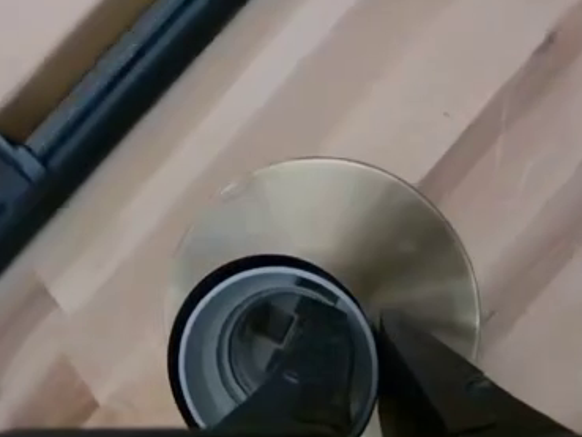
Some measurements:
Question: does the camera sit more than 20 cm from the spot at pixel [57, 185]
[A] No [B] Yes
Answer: B

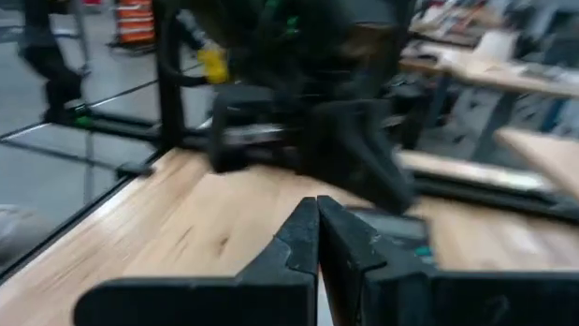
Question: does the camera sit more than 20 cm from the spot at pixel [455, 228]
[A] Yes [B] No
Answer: A

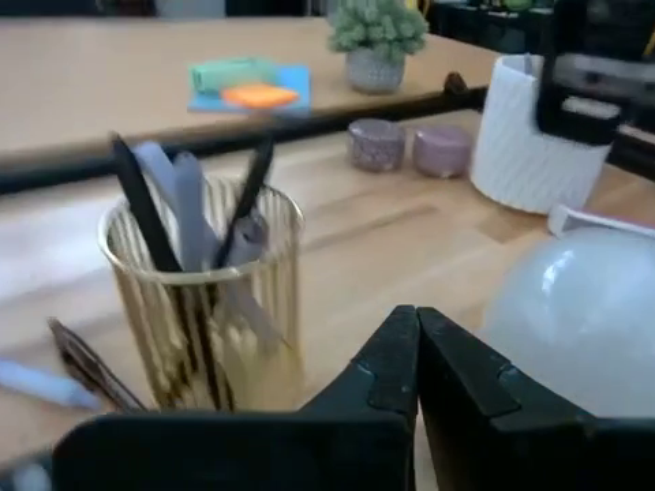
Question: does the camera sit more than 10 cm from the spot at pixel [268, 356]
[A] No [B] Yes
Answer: B

